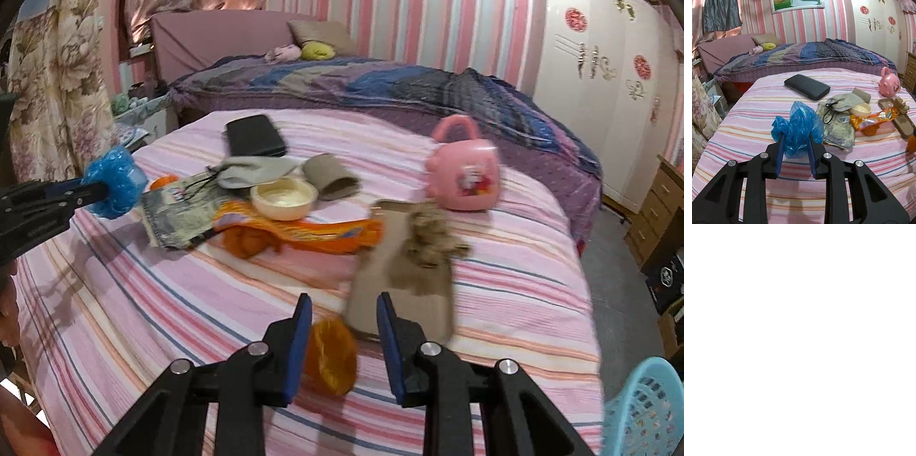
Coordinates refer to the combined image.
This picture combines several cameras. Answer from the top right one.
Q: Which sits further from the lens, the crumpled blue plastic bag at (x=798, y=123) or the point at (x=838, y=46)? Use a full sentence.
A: Between the point at (x=838, y=46) and the crumpled blue plastic bag at (x=798, y=123), the one lying at greater depth is the point at (x=838, y=46).
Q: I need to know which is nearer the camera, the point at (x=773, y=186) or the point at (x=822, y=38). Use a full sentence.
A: In the depth comparison of the point at (x=773, y=186) and the point at (x=822, y=38), the closer one is the point at (x=773, y=186).
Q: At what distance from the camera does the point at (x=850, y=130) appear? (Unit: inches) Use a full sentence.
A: The point at (x=850, y=130) has a depth from the camera of 7.8 inches.
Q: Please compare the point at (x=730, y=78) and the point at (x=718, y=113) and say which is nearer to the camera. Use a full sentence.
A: Comparing the point at (x=730, y=78) with the point at (x=718, y=113), the nearer to the camera is the point at (x=718, y=113).
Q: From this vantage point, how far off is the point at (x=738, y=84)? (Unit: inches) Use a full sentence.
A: Relative to the camera, the point at (x=738, y=84) sits at a depth of 39.9 inches.
